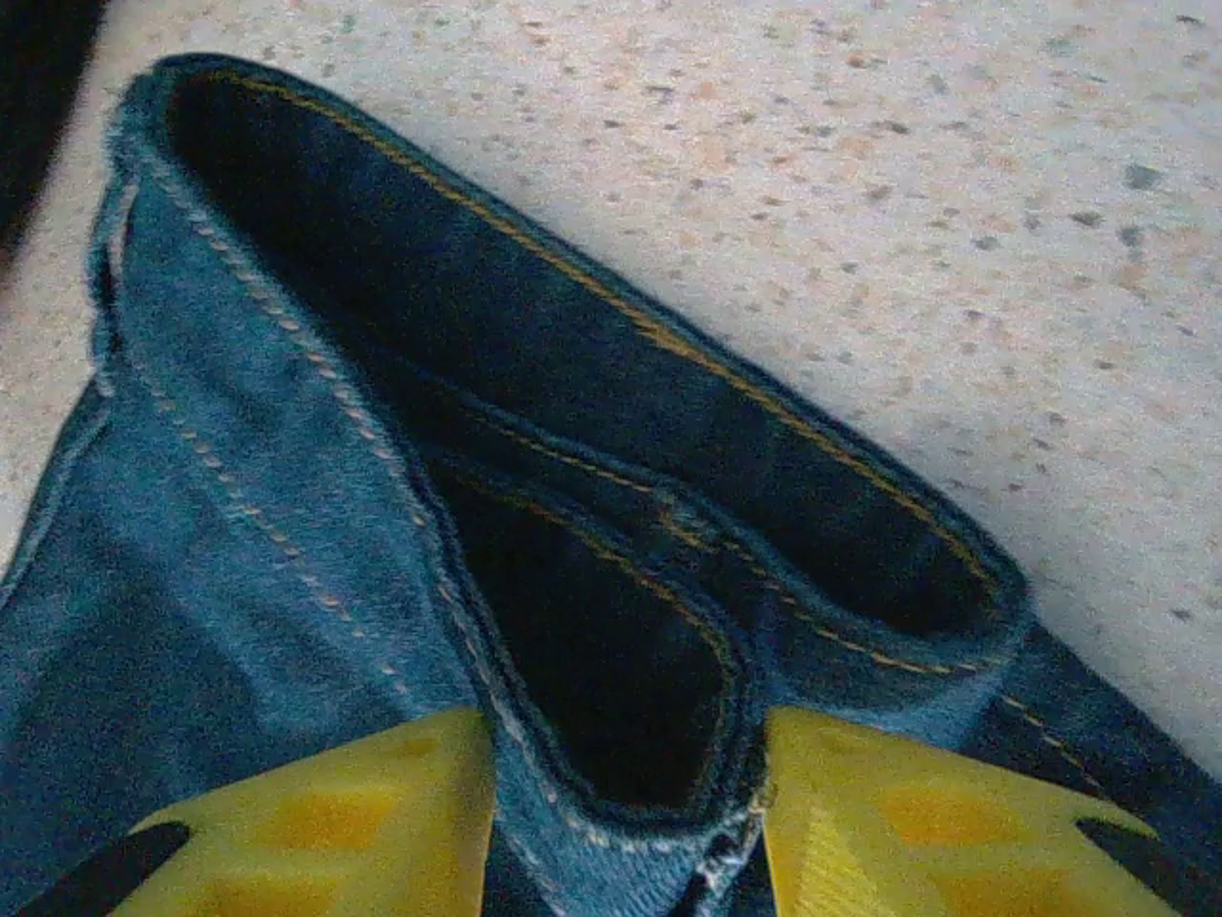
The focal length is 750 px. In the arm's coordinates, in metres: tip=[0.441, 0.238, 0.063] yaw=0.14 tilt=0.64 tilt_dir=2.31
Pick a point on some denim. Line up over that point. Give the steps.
Denim: at (531, 520)
Where the gripper would land: (681, 700)
Error right in the image ≈ -0.030 m
Error up in the image ≈ 0.028 m
Image right, in the arm's axes = (cos(yaw), sin(yaw)) = (cos(0.14), sin(0.14)) = (0.990, 0.140)
Image up, in the arm's axes = (-sin(yaw), cos(yaw)) = (-0.140, 0.990)
Move = error right × image right + error up × image up = -0.030 × (0.990, 0.140) + 0.028 × (-0.140, 0.990) = (-0.034, 0.024) m
New position = tip + move = (0.441, 0.238) + (-0.034, 0.024) = (0.407, 0.262) m
Length of the move = √((-0.034)² + 0.024²) = 0.042 m
Lined up to begin with (within 0.02 m)? 0.042 ≥ 0.02, so no
